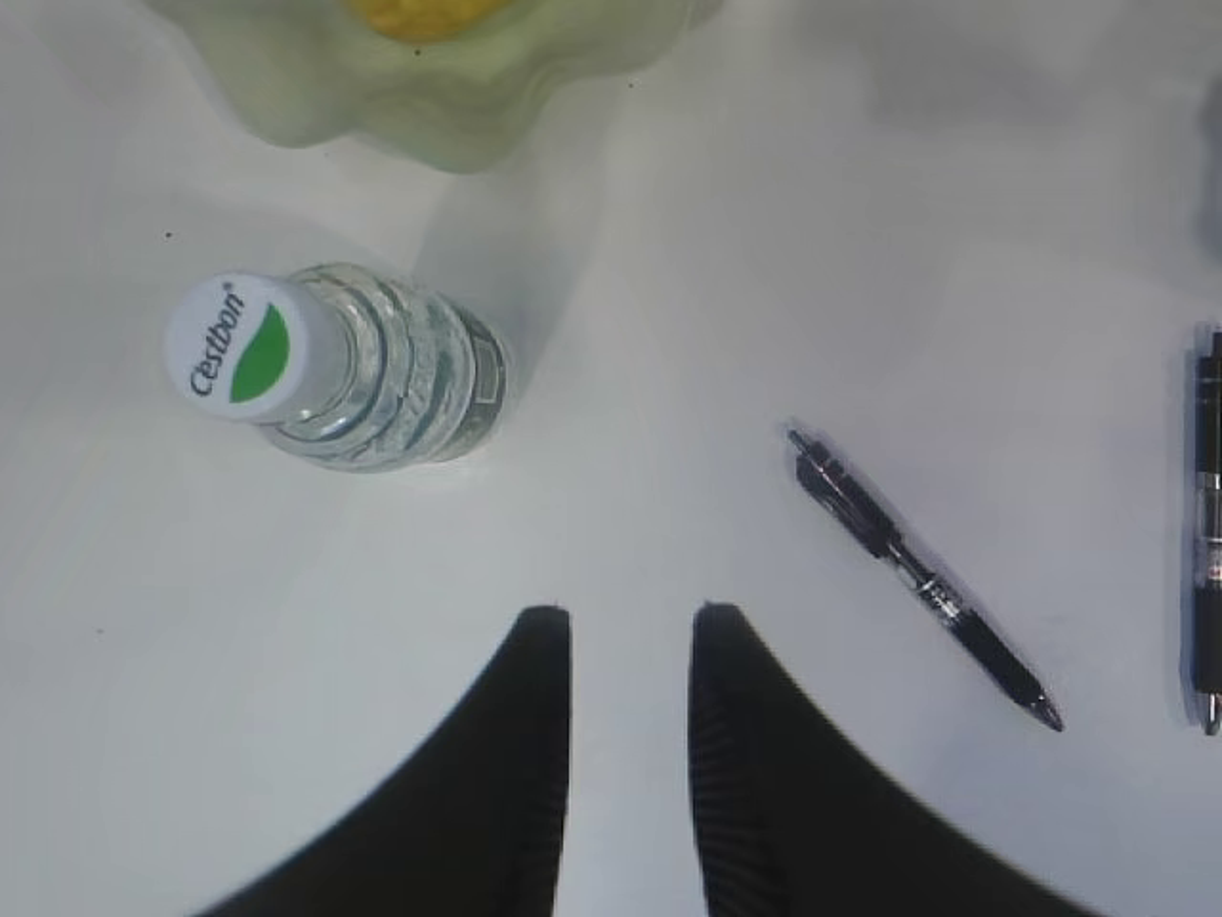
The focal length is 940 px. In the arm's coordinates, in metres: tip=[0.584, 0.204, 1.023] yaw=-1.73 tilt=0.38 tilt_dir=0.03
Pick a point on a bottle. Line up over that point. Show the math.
Bottle: at (358, 371)
Going straight down, the gripper lands at: (667, 513)
Error right in the image ≈ -0.070 m
Error up in the image ≈ 0.044 m
Image right, in the arm's axes = (cos(yaw), sin(yaw)) = (cos(-1.73), sin(-1.73)) = (-0.159, -0.987)
Image up, in the arm's axes = (-sin(yaw), cos(yaw)) = (0.987, -0.159)
Move = error right · image right + error up · image up = -0.070 · (-0.159, -0.987) + 0.044 · (0.987, -0.159) = (0.055, 0.062) m
Goal = tip + move = (0.584, 0.204) + (0.055, 0.062) = (0.639, 0.266) m
Distance to move = √(0.055² + 0.062²) = 0.083 m
Lined up before the move (within 0.02 m)? 0.083 ≥ 0.02, so no
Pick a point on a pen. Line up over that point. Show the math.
Pen: at (825, 478)
Going straight down, the gripper lands at: (667, 513)
Error right in the image ≈ 0.059 m
Error up in the image ≈ 0.015 m
Image right, in the arm's axes = (cos(yaw), sin(yaw)) = (cos(-1.73), sin(-1.73)) = (-0.159, -0.987)
Image up, in the arm's axes = (-sin(yaw), cos(yaw)) = (0.987, -0.159)
Move = error right · image right + error up · image up = 0.059 · (-0.159, -0.987) + 0.015 · (0.987, -0.159) = (0.005, -0.061) m
Goal = tip + move = (0.584, 0.204) + (0.005, -0.061) = (0.589, 0.143) m
Distance to move = √(0.005² + (-0.061)²) = 0.061 m
Lined up before the move (within 0.02 m)? 0.061 ≥ 0.02, so no
